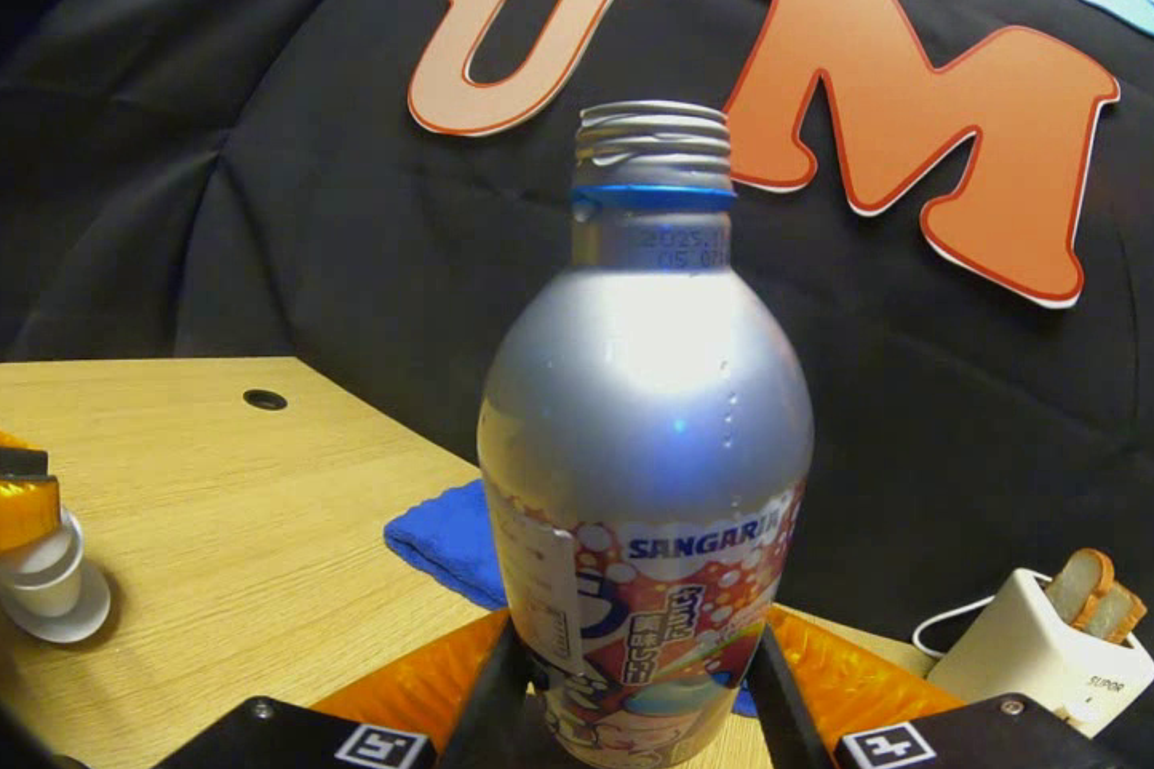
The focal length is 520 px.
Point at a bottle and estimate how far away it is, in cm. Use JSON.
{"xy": [646, 410], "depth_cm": 7.4}
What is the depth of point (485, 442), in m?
0.087
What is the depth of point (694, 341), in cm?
7.8
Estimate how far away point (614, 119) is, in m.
0.076
